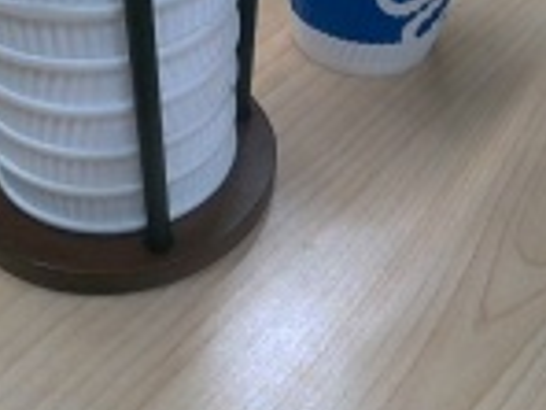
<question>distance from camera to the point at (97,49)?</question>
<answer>18.9 cm</answer>
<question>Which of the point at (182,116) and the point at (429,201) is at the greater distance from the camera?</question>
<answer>the point at (429,201)</answer>
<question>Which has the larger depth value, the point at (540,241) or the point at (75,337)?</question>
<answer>the point at (540,241)</answer>
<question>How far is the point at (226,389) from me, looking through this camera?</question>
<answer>21.5 cm</answer>
